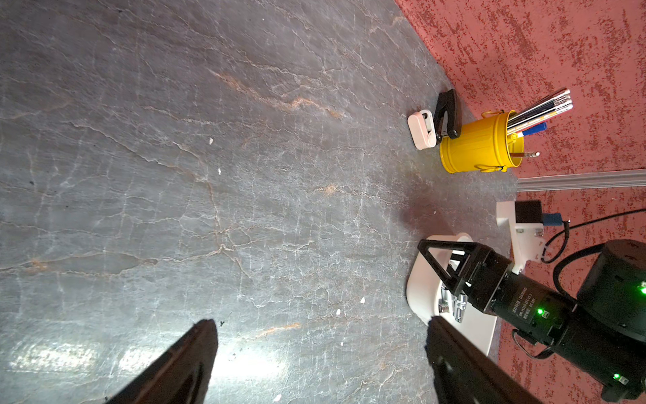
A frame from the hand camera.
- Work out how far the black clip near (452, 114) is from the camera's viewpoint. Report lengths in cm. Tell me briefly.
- That's 43.8 cm.
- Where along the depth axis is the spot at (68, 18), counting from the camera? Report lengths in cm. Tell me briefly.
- The depth is 17.3 cm.
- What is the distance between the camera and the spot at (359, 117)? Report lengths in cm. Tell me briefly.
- Its depth is about 34.7 cm.
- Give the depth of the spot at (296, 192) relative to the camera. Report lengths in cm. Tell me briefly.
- It's about 28.3 cm away.
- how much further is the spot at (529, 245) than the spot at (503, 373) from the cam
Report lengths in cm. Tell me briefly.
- It's 21.5 cm deeper.
